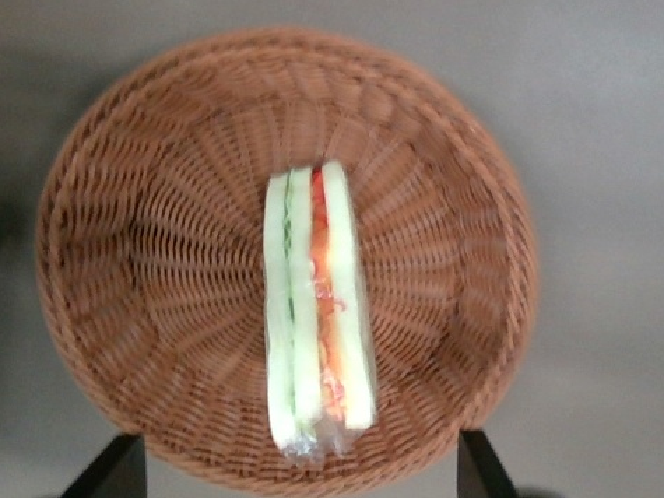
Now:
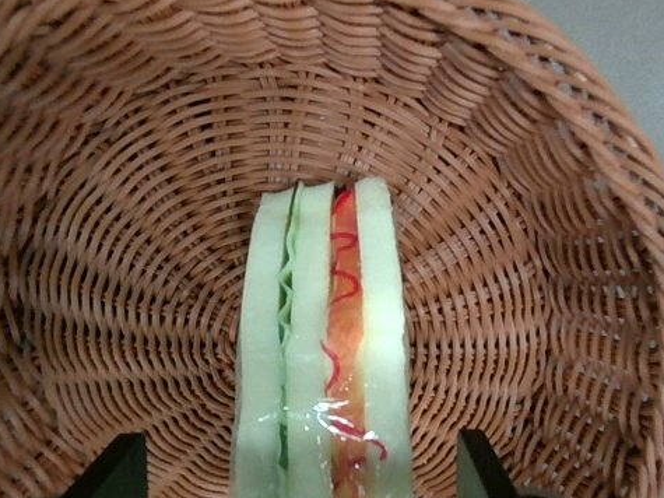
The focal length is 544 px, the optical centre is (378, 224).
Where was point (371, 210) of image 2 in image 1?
[333, 182]
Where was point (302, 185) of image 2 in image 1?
[293, 171]
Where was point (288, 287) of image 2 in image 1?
[288, 229]
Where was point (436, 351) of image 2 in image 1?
[387, 267]
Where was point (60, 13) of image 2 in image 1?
[153, 90]
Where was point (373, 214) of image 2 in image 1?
[335, 184]
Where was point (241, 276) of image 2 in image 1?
[261, 227]
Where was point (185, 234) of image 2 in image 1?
[227, 206]
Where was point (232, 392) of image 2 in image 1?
[264, 304]
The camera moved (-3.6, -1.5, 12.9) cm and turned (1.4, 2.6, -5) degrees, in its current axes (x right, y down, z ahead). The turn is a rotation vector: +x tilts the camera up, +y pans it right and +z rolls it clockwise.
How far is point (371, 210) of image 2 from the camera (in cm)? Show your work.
Match in image 1: (333, 182)
Lens distortion: small
Corrected for the turn = (333, 182) rotated by (-1.4, -2.6, 5) degrees = (311, 190)
Parallax in x = 311 - 371 = -60 px
Pixels from centre = 311 - 378 = -67 px
Depth = (focal length · move right - pixels from centre · move ahead) / parallax = (544 · (-3.6) - (-67) · 12.9) / (-60) = (-1958.4 - (-864.3)) / (-60) = -1094.1 / (-60) = 18.2 cm
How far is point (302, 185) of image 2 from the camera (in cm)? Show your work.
Match in image 1: (293, 171)
Lens distortion: small
Corrected for the turn = (293, 171) rotated by (-1.4, -2.6, 5) degrees = (272, 176)
Parallax in x = 272 - 302 = -30 px
Pixels from centre = 272 - 378 = -106 px
Depth = (focal length · move right - pixels from centre · move ahead) / parallax = (544 · (-3.6) - (-106) · 12.9) / (-30) = (-1958.4 - (-1367.4)) / (-30) = -591 / (-30) = 19.7 cm
